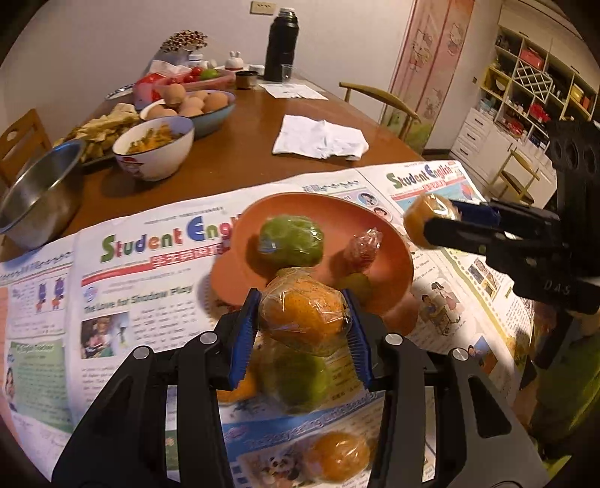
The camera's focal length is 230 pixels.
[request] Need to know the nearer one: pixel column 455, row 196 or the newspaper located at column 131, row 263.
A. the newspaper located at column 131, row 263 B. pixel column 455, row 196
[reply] A. the newspaper located at column 131, row 263
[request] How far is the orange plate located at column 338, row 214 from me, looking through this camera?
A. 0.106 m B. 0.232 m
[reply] B. 0.232 m
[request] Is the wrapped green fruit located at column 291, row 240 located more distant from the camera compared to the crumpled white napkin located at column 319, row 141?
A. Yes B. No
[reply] B. No
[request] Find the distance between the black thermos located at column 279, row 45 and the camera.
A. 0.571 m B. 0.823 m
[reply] A. 0.571 m
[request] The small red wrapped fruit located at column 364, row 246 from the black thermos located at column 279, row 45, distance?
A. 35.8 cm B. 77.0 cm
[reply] B. 77.0 cm
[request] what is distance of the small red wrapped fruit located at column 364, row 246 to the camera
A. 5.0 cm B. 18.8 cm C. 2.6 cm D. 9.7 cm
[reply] B. 18.8 cm
